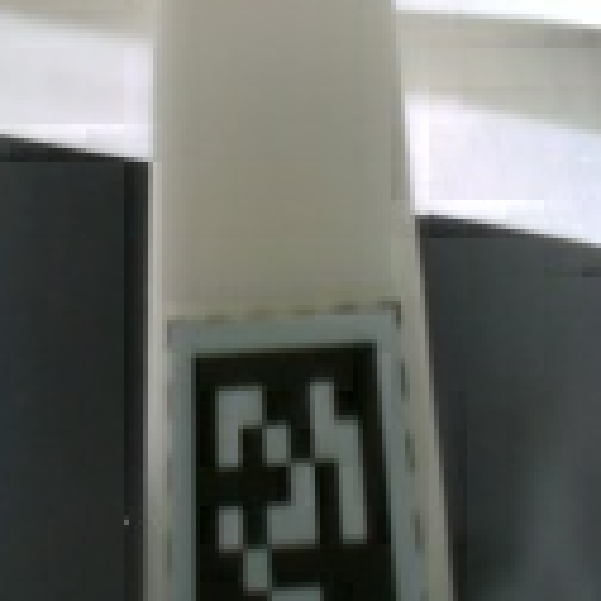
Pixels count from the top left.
Q1. Which is the far one, the spot at column 126, row 259 or the spot at column 436, row 93? Answer in a sentence.
A1. The spot at column 126, row 259 sits farther back.

Q2. Between the spot at column 121, row 436 and the spot at column 436, row 93, what's the distance (inches)? Tell me briefly.
A2. 5.8 inches or so.

Q3. Please report the distance between the lens and the spot at column 121, row 436. Use inches. Tell me briefly.
A3. 10.4 inches, roughly.

Q4. From where the camera is, is the spot at column 531, row 293 the more distant one compared to the spot at column 531, row 11?
A4. yep

Q5. how far away is the spot at column 589, row 350 from the camera in this shot
Use inches. Tell me briefly.
A5. Depth: 9.9 inches.

Q6. The spot at column 112, row 479 — depth (inches)? Answer in a sentence.
A6. It's about 10.9 inches away.

Q7. distance from the spot at column 531, row 293 to the spot at column 589, row 350 (inches)? Answer in a sentence.
A7. They're about 1.1 inches apart.

